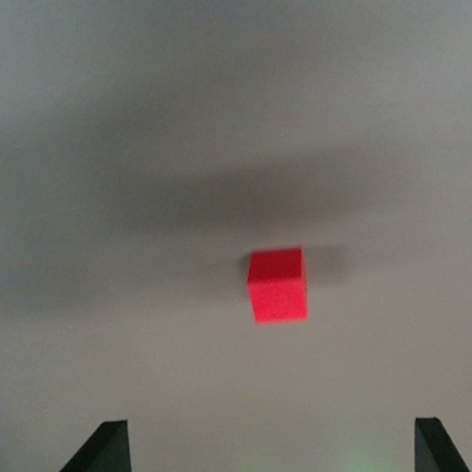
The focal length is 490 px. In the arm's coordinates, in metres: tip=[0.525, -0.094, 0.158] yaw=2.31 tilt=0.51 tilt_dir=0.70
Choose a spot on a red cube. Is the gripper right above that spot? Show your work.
Red cube: pixel (278, 284)
Going straight down, the gripper lands at: (289, 188)
Gap right in the picture ≈ -0.008 m
Gap up in the picture ≈ -0.050 m
Picture right, in the arm's axes = (cos(yaw), sin(yaw)) = (cos(2.31), sin(2.31)) = (-0.674, 0.739)
Picture up, in the arm's axes = (-sin(yaw), cos(yaw)) = (-0.739, -0.674)
Move = gap right × picture right + gap up × picture up = -0.008 × (-0.674, 0.739) + (-0.050) × (-0.739, -0.674) = (0.042, 0.028) m
Goal = tip + move = (0.525, -0.094) + (0.042, 0.028) = (0.567, -0.066) m
Distance to move = √(0.042² + 0.028²) = 0.050 m
Lined up (within 0.02 m)? 0.050 ≥ 0.02, so no
